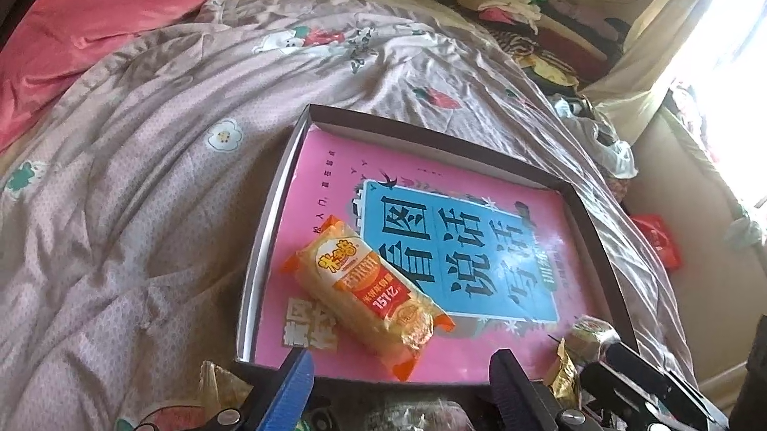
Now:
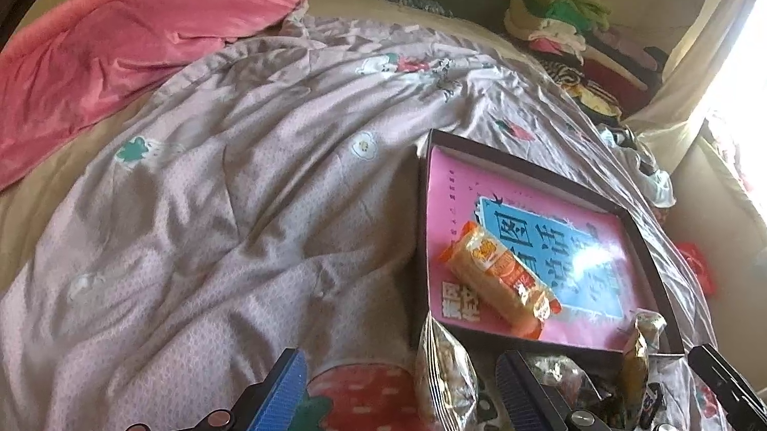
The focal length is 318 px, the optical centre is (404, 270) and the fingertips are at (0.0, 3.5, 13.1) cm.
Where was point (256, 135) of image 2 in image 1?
[121, 142]
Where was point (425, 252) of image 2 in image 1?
[248, 268]
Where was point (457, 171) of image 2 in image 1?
[339, 150]
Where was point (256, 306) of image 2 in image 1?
[87, 344]
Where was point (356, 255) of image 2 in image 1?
[185, 275]
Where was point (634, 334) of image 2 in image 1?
[559, 358]
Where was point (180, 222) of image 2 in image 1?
[46, 252]
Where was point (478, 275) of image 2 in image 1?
[327, 290]
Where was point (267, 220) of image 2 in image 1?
[113, 240]
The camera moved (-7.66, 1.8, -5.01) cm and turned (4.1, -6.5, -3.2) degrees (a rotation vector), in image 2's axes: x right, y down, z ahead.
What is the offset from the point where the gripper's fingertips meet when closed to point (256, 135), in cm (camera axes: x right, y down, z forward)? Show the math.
Match in image 1: (121, 142)
Lens distortion: too large to triangulate
Depth ≈ 25.4 cm
Right of the camera ≈ -13.8 cm
Down from the camera ≈ -12.6 cm
Offset = (right, down, depth) − fingertips = (-13.8, -12.6, 25.4) − (0.0, 3.5, 13.1) = (-13.8, -16.1, 12.3) cm
Between the fingers? no
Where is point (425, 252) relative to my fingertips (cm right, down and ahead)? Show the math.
Match in image 1: (248, 268)
Lens distortion: too large to triangulate
Depth ≈ 20.8 cm
Right of the camera = (x − centre x) × depth / focal length = (425 − 404) × 20.8 / 318 = 1.4 cm
Down from the camera = (y − centre y) × depth / focal length = (252 − 270) × 20.8 / 318 = -1.2 cm
Offset = (right, down, depth) − fingertips = (1.4, -1.2, 20.8) − (0.0, 3.5, 13.1) = (1.4, -4.7, 7.7) cm
Between the fingers? no
